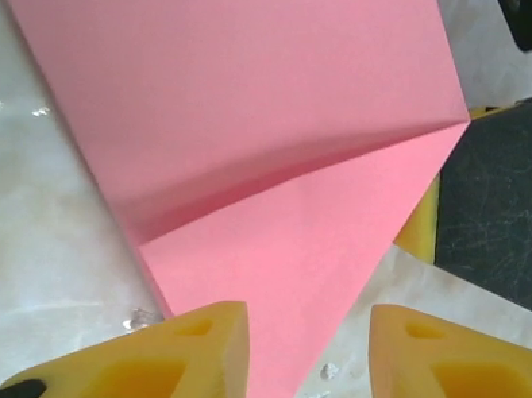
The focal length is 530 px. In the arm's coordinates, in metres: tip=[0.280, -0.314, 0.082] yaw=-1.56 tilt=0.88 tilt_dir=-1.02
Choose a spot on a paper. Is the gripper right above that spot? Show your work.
Paper: at (193, 7)
Going straight down, the gripper lands at: (160, 266)
Error right in the picture ≈ 0.009 m
Error up in the picture ≈ 0.064 m
Picture right, in the arm's axes = (cos(yaw), sin(yaw)) = (cos(-1.56), sin(-1.56)) = (0.011, -1.000)
Picture up, in the arm's axes = (-sin(yaw), cos(yaw)) = (1.000, 0.011)
Move = error right * picture right + error up * picture up = 0.009 * (0.011, -1.000) + 0.064 * (1.000, 0.011) = (0.064, -0.008) m
New position = tip + move = (0.280, -0.314) + (0.064, -0.008) = (0.344, -0.322) m
Distance to move = sqrt(0.064^2 + (-0.008)^2) = 0.064 m
Lined up (within 0.02 m)? 0.064 >= 0.02, so no
